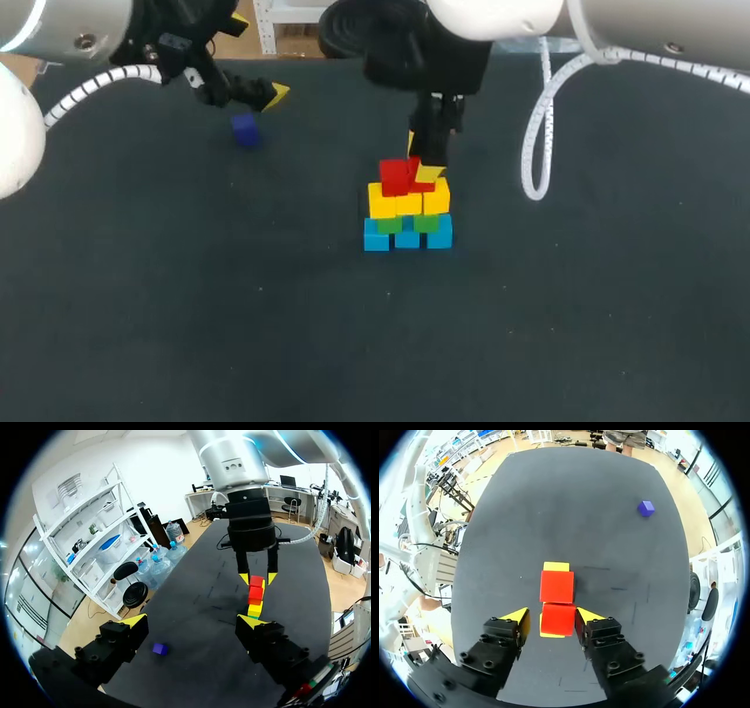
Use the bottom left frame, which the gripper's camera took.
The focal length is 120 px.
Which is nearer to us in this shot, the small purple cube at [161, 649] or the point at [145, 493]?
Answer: The small purple cube at [161, 649].
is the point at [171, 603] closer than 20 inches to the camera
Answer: Yes.
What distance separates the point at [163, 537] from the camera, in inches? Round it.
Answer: 76 inches.
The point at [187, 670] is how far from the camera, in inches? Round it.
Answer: 10 inches.
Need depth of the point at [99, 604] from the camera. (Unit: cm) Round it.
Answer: 112 centimeters.
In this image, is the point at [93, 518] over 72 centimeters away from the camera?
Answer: Yes.
